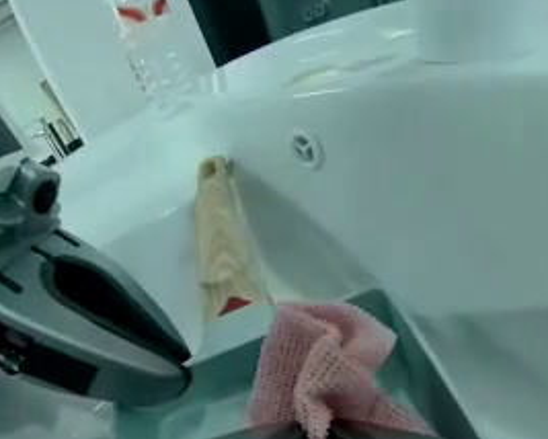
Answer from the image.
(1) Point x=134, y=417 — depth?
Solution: 5.9 in
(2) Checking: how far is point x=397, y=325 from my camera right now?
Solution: 5.4 in
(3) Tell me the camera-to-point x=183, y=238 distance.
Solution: 9.8 in
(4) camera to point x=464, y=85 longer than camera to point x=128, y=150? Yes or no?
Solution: no
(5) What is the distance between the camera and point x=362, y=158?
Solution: 5.9 in
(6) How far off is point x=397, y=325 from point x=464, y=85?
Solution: 4.3 in
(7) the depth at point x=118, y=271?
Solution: 7.2 in
